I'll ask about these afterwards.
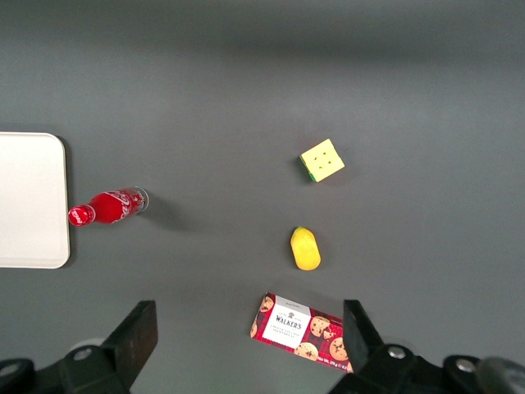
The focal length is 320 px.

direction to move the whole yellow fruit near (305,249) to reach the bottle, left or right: left
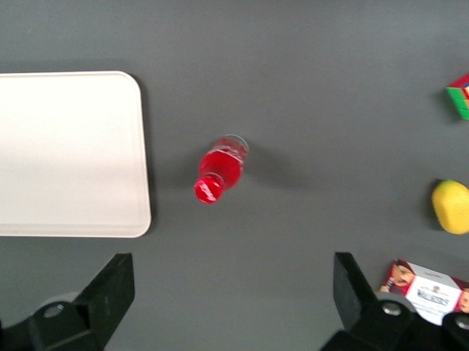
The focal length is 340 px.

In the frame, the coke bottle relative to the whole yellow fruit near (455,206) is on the left.
